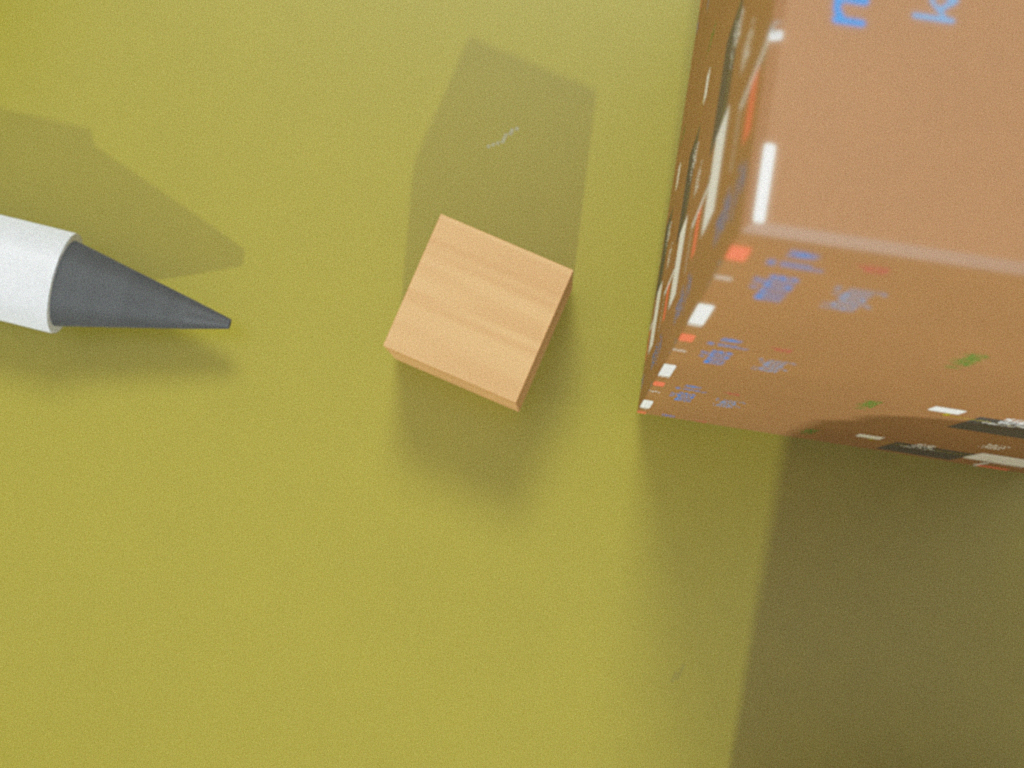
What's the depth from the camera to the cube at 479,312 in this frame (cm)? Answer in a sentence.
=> The picture puts the cube at 479,312 at a depth of 32 cm.
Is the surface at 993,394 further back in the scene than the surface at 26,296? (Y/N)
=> N
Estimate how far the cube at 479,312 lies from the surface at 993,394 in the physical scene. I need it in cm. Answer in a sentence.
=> Measured point to point, the surface at 993,394 and the cube at 479,312 are 11 cm apart.
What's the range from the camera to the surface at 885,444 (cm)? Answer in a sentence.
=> The camera depth at the surface at 885,444 is 32 cm.
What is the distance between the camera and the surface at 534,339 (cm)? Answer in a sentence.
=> The camera is separated from the surface at 534,339 by 32 cm.
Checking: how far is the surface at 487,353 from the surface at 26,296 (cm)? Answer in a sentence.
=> The vector from the surface at 487,353 to the surface at 26,296 has a length of 8 cm.
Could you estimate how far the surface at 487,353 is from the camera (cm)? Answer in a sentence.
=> The surface at 487,353 sits 32 cm from the camera.
